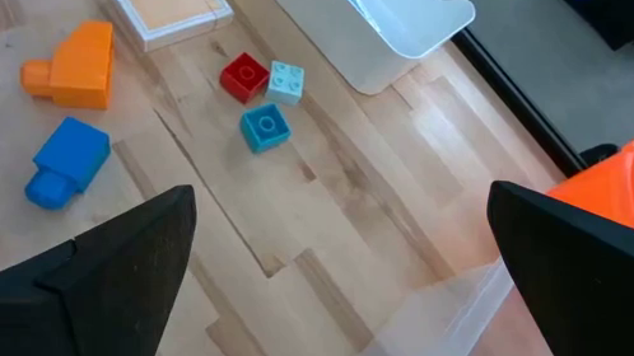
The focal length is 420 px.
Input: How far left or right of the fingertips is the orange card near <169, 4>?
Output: 5.6 in to the left
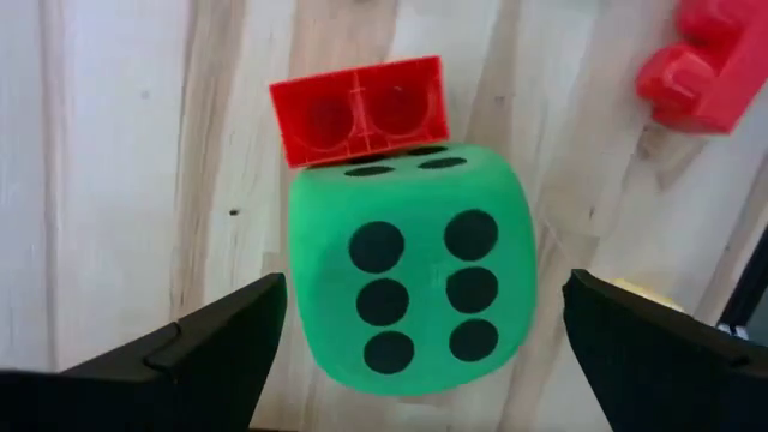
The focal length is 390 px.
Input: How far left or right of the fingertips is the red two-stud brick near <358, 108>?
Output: 0.8 in to the left
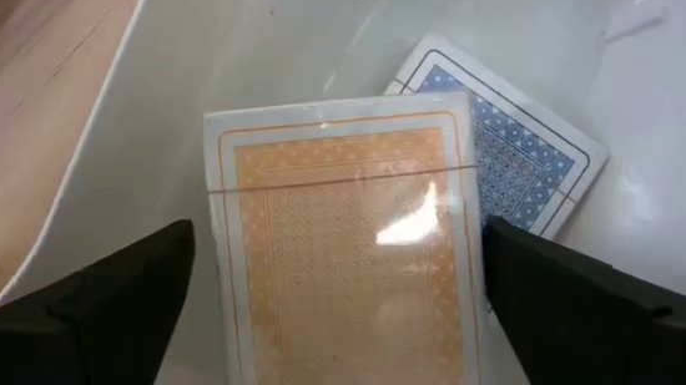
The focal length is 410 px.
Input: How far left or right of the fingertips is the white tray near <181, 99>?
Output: 1.9 in to the left
